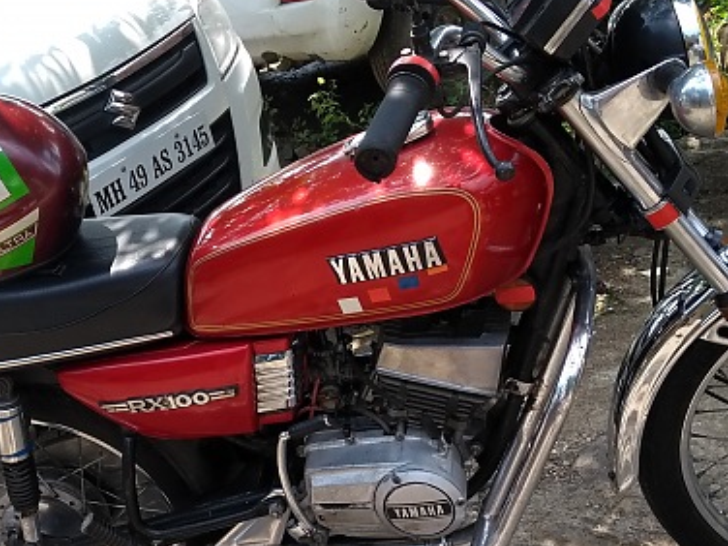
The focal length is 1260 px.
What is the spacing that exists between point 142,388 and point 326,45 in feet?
10.7

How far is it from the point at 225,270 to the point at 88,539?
748 mm

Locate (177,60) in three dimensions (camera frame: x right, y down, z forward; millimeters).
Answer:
(-603, -679, 4080)

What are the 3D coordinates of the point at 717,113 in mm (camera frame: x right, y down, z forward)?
(590, -265, 2157)

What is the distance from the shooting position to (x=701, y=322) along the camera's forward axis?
2.41 m

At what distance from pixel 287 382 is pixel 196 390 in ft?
0.60

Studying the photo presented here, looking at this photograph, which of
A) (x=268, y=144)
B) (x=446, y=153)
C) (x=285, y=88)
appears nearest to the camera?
(x=446, y=153)

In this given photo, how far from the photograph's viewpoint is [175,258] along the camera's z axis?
242 centimetres

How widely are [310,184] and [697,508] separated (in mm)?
1054

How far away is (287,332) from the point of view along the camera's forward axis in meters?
2.43

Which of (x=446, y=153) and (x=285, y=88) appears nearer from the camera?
(x=446, y=153)

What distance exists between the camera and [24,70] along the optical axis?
3.74 m

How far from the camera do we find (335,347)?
2.48 metres

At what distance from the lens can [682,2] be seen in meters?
2.28

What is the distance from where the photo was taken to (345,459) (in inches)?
96.8

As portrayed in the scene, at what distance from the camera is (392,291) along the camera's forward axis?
2324 mm

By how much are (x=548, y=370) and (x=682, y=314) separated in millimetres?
272

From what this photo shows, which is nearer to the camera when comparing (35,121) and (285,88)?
(35,121)

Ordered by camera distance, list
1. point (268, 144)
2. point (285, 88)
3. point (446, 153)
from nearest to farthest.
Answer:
point (446, 153) < point (268, 144) < point (285, 88)

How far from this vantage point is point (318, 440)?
2.50 meters

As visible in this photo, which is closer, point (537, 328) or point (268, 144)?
point (537, 328)

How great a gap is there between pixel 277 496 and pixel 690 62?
1161 mm

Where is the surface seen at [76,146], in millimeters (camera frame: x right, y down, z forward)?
(-607, -266, 2653)
